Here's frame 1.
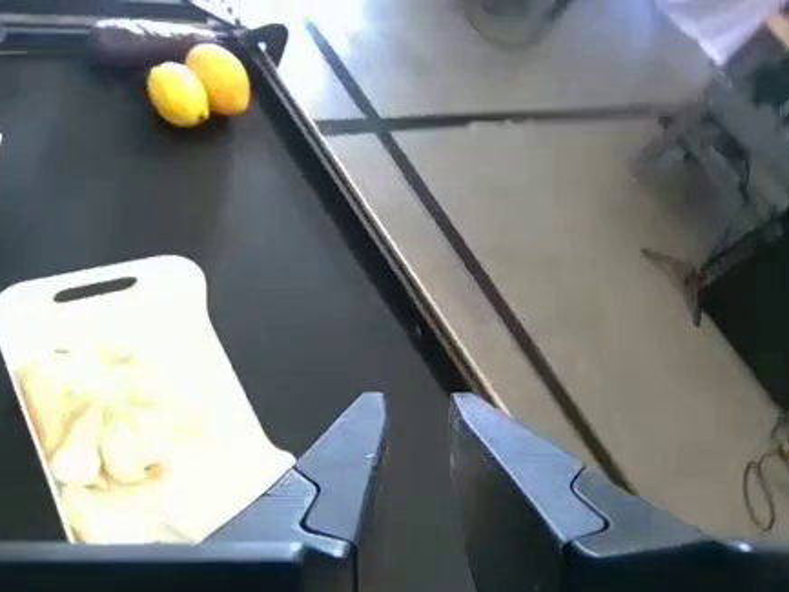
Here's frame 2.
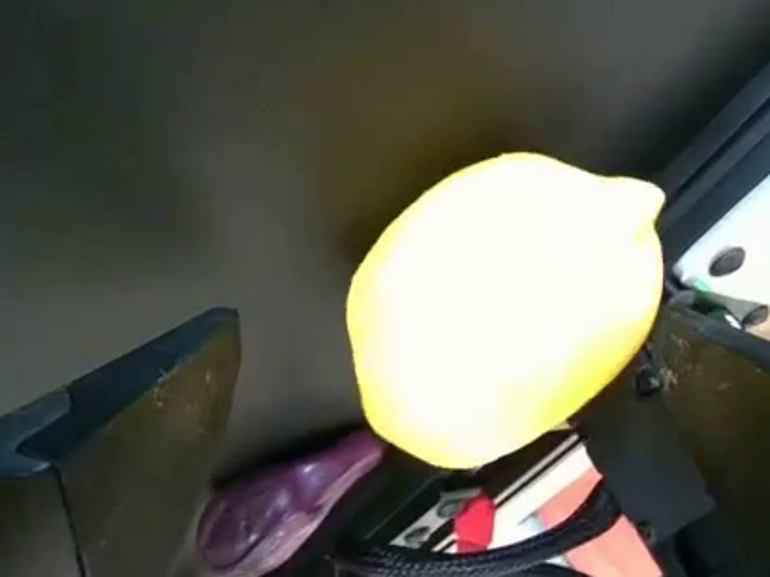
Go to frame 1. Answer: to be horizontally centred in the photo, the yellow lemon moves right.
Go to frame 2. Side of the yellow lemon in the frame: right.
